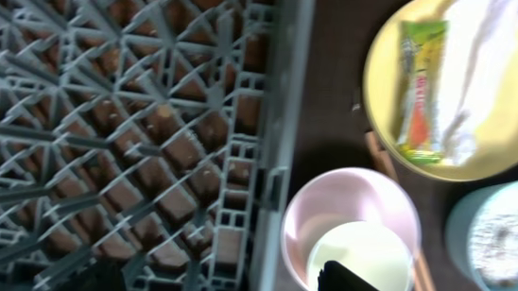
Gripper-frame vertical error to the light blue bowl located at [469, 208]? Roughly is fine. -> Go 9 centimeters down.
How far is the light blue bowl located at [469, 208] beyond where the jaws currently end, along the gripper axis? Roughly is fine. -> I'd say 17 centimeters.
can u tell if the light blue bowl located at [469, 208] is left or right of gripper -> From what I can see, right.
